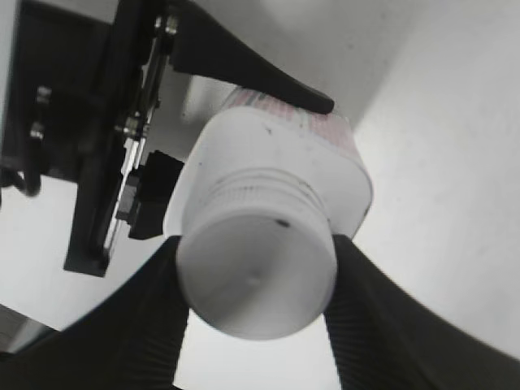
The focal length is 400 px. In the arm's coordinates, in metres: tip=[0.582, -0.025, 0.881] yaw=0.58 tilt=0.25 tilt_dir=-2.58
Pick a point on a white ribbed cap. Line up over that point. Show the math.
White ribbed cap: at (256, 273)
Spot straight below the gripper: (258, 263)
Offset right in the image ≈ 0.005 m
Offset up in the image ≈ 0.015 m (measured parallel to the ground, though from here the point appears below the landing spot)
Image right, in the arm's axes = (cos(yaw), sin(yaw)) = (cos(0.58), sin(0.58)) = (0.836, 0.548)
Image up, in the arm's axes = (-sin(yaw), cos(yaw)) = (-0.548, 0.836)
Move = offset right × image right + offset up × image up = 0.005 × (0.836, 0.548) + 0.015 × (-0.548, 0.836) = (-0.004, 0.015) m
Target = tip + move = (0.582, -0.025) + (-0.004, 0.015) = (0.578, -0.010) m
Distance to move = √((-0.004)² + 0.015²) = 0.016 m
Lined up already (within 0.02 m)? 0.016 < 0.02, so yes
